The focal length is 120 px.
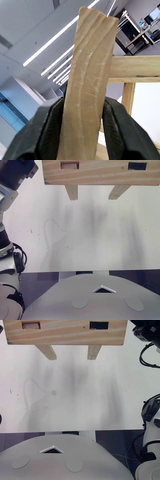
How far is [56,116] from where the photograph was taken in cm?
7.4

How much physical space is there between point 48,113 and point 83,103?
2.5cm

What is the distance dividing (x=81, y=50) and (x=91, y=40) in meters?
0.011

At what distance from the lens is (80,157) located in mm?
78

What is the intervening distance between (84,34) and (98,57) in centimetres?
2.1

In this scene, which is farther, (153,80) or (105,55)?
(153,80)

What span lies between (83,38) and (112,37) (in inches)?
0.88

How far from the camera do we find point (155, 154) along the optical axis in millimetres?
48

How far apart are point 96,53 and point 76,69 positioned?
1.9 centimetres

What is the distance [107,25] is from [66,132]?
0.280ft

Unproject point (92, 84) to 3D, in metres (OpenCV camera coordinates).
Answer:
(0.009, 0.003, 0.084)

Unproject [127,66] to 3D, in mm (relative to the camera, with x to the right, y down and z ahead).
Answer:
(40, -12, 97)

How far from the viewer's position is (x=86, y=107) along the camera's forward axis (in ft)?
0.267

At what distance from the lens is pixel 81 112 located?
81 millimetres

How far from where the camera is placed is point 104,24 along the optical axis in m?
0.091

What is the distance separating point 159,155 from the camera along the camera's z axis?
4.8 centimetres

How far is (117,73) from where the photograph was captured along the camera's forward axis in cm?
9.5

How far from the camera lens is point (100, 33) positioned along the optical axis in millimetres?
90

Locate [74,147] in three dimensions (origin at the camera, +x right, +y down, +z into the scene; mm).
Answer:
(-4, 47, 79)

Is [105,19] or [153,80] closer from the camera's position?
[105,19]
